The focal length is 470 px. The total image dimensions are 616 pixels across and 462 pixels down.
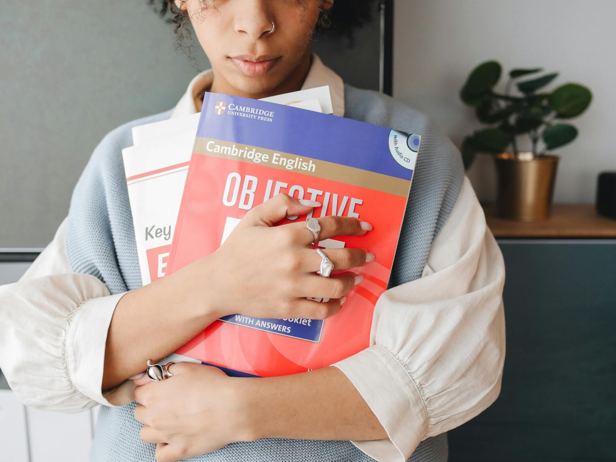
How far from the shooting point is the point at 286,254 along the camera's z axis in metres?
0.51

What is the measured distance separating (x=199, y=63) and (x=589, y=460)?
3.80ft

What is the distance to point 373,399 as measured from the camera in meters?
0.54

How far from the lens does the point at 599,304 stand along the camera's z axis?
3.14ft

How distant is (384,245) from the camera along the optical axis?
0.57 metres

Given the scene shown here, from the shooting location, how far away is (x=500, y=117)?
109cm

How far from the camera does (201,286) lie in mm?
540

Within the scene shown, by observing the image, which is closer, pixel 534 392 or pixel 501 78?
pixel 534 392

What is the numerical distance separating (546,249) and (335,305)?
1.97 ft

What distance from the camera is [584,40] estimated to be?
1.22 metres

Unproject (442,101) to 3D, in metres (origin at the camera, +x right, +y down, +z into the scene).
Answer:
(0.36, -0.35, 1.25)

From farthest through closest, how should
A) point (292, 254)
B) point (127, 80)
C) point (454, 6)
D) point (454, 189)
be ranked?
point (454, 6) → point (127, 80) → point (454, 189) → point (292, 254)

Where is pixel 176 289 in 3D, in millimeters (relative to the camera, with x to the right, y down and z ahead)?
(-157, 70, 555)

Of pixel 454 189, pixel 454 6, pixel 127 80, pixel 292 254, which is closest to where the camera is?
pixel 292 254

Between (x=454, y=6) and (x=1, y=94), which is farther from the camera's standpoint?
(x=454, y=6)

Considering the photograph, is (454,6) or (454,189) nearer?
(454,189)

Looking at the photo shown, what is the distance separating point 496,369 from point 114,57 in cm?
85

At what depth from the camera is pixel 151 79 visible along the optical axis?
2.96 ft

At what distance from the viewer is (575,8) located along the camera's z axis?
47.3 inches

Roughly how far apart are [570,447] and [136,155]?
1048 mm

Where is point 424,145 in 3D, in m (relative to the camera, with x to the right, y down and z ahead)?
(0.17, -0.12, 0.67)

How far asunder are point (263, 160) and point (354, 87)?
14.6 inches

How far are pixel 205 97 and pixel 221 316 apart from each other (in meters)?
0.26
